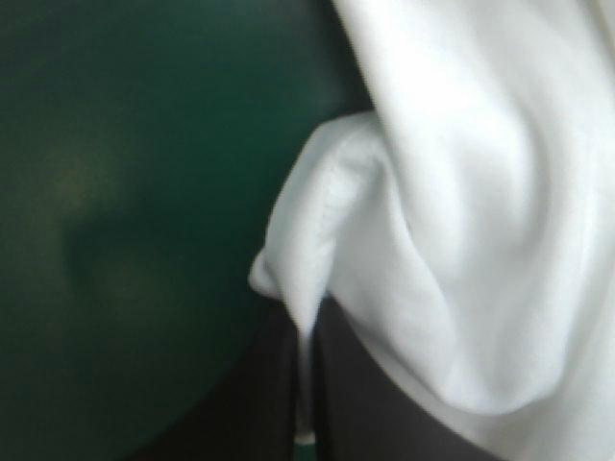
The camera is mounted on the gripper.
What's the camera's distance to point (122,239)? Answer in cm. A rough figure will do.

Approximately 11cm

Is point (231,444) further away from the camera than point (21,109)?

No

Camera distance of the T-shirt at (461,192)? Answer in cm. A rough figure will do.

Approximately 11cm

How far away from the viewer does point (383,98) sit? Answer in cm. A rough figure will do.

Approximately 10cm

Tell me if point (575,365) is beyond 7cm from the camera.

Yes

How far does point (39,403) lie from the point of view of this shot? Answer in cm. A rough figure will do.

Approximately 12cm

